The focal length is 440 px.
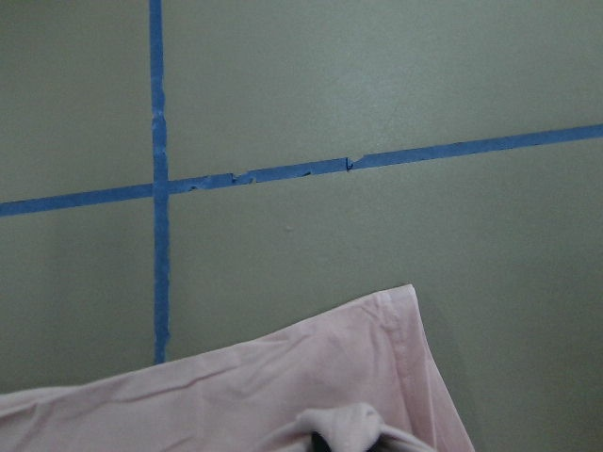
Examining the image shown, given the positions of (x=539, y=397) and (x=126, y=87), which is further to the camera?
(x=126, y=87)

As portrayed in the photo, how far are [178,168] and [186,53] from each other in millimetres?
103

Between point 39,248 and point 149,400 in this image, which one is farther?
point 39,248

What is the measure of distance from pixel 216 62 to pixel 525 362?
0.29 metres

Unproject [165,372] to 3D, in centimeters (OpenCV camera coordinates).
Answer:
(-7.6, 8.2, 24.2)

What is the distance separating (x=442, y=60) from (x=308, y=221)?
0.17 metres

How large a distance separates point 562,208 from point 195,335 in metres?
0.24

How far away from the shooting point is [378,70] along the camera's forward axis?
32.6 cm

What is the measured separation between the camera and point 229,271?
264mm

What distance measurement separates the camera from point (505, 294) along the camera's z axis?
258 millimetres

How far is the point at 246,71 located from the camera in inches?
12.91

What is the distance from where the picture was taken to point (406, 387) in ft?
0.78

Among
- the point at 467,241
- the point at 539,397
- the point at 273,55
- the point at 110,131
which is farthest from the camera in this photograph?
the point at 273,55

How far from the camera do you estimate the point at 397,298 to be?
0.26 meters

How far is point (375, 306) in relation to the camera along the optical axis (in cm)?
25.5

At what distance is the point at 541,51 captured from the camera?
33.1 centimetres

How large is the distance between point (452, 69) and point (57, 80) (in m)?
0.30

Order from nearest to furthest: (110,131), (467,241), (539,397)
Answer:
(539,397) < (467,241) < (110,131)

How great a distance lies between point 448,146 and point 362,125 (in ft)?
0.20

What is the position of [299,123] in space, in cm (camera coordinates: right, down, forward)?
(-0.3, -7.1, 30.8)

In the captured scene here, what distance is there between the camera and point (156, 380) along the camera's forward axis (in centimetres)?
24.0

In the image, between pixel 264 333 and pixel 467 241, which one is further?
pixel 467 241

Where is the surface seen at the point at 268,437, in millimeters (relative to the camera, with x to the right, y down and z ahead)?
(-18, 111, 228)
